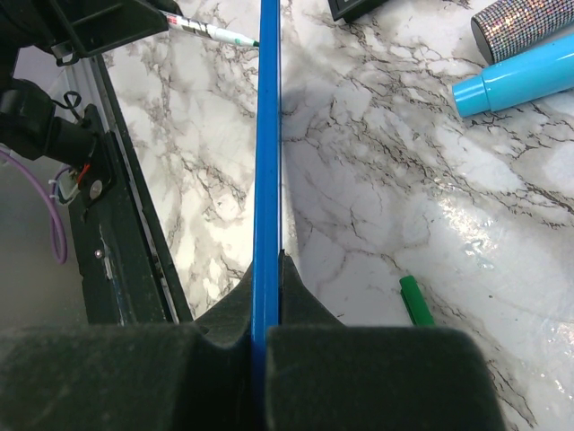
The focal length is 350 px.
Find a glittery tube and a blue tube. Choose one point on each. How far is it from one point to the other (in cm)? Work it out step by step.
Glittery tube: at (508, 26), depth ≈ 23.4 cm
Blue tube: at (541, 72), depth ≈ 22.3 cm
Offset across the image ≈ 3.8 cm
Depth offset = 23.4 - 22.3 = 1.1 cm
Total distance = √(offset across the image² + depth offset²) = √(3.8² + 1.1²) = 4.0 cm
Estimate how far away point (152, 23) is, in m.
0.254
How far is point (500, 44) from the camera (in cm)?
23.9
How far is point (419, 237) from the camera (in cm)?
26.3
